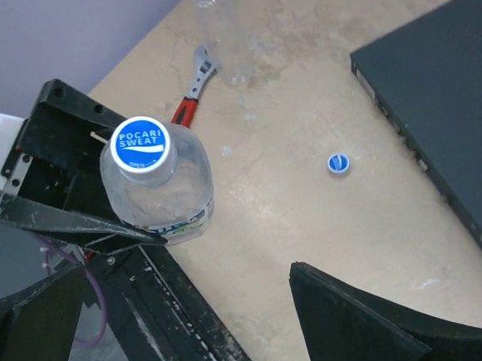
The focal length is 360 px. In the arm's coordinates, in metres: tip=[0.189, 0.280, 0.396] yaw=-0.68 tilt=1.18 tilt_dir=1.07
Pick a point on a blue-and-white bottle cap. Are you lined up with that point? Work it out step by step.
Blue-and-white bottle cap: at (139, 144)
Going straight down, the gripper lands at: (300, 316)
Gap right in the image: about -0.022 m
Gap up in the image: about 0.061 m
Image right, in the arm's axes = (cos(yaw), sin(yaw)) = (cos(-0.68), sin(-0.68)) = (0.778, -0.629)
Image up, in the arm's axes = (-sin(yaw), cos(yaw)) = (0.629, 0.778)
Move = gap right * image right + gap up * image up = -0.022 * (0.778, -0.629) + 0.061 * (0.629, 0.778) = (0.021, 0.061) m
Target = tip + move = (0.189, 0.280) + (0.021, 0.061) = (0.210, 0.341) m
Length of the move = sqrt(0.021^2 + 0.061^2) = 0.065 m
Lined up (within 0.02 m)? 0.065 >= 0.02, so no
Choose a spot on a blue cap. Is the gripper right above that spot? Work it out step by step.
Blue cap: at (340, 163)
Going straight down, the gripper lands at: (300, 316)
Gap right in the image: about 0.082 m
Gap up in the image: about 0.200 m
Image right, in the arm's axes = (cos(yaw), sin(yaw)) = (cos(-0.68), sin(-0.68)) = (0.778, -0.629)
Image up, in the arm's axes = (-sin(yaw), cos(yaw)) = (0.629, 0.778)
Move = gap right * image right + gap up * image up = 0.082 * (0.778, -0.629) + 0.200 * (0.629, 0.778) = (0.190, 0.104) m
Target = tip + move = (0.189, 0.280) + (0.190, 0.104) = (0.379, 0.384) m
Length of the move = sqrt(0.190^2 + 0.104^2) = 0.217 m
Lined up (within 0.02 m)? 0.217 >= 0.02, so no
